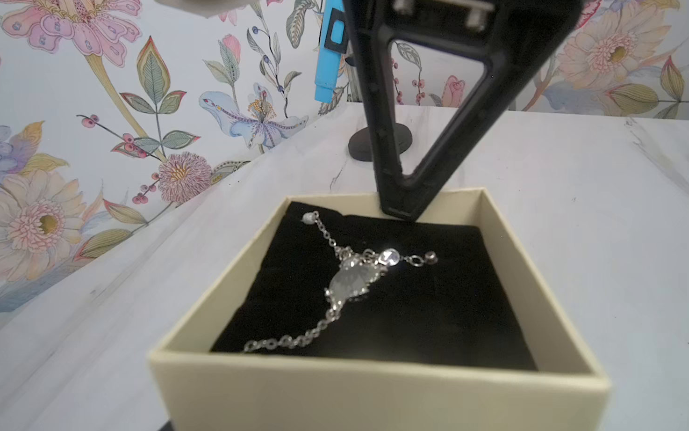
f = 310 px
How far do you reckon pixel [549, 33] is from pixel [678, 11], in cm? 57.1 cm
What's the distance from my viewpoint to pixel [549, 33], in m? 0.071 m
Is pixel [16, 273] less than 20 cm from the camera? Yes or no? no
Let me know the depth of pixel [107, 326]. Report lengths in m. 0.358 m
